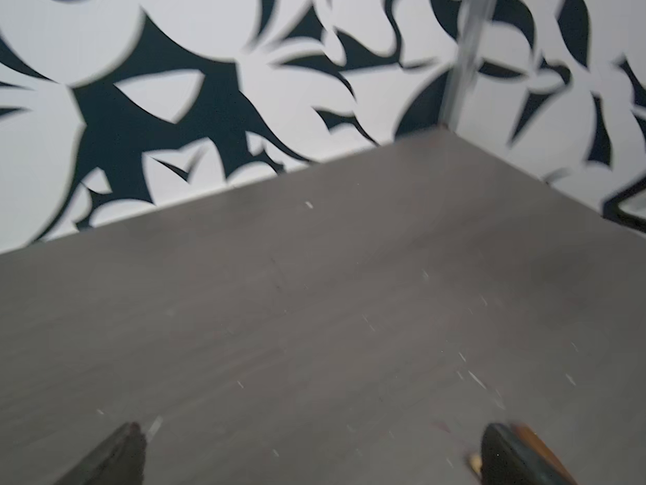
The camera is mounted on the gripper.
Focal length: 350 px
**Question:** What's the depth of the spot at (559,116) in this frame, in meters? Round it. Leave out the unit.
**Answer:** 0.64

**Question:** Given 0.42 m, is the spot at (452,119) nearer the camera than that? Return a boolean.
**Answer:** false

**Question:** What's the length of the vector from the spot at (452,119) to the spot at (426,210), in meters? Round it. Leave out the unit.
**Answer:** 0.35

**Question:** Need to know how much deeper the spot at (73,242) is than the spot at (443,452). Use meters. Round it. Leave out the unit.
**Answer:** 0.19

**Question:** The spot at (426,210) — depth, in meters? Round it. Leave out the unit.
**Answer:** 0.57

